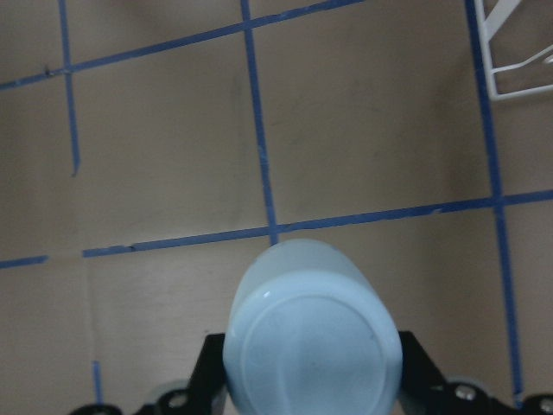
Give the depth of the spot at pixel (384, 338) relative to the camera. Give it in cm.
13.3 centimetres
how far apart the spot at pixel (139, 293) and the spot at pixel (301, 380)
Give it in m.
0.405 metres
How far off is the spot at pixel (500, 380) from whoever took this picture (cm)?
41.1 centimetres
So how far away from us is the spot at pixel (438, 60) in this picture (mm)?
421 millimetres
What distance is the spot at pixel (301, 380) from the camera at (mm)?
136 millimetres
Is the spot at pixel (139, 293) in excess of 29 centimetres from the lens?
yes
